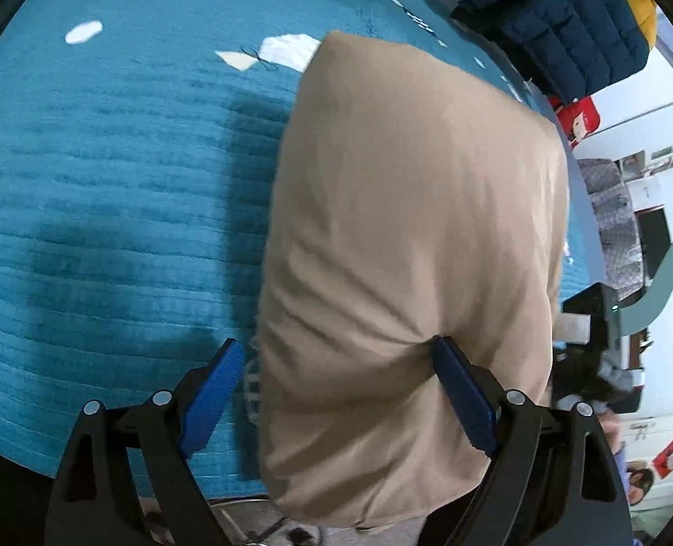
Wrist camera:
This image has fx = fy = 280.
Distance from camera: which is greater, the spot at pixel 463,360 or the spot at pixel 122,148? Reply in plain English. Farther: the spot at pixel 122,148
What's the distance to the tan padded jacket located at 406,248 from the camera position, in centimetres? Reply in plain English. About 10.5 centimetres.
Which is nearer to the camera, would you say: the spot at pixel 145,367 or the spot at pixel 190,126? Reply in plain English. The spot at pixel 145,367.
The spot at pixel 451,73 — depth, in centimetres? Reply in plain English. It's roughly 10.3 centimetres from the lens.
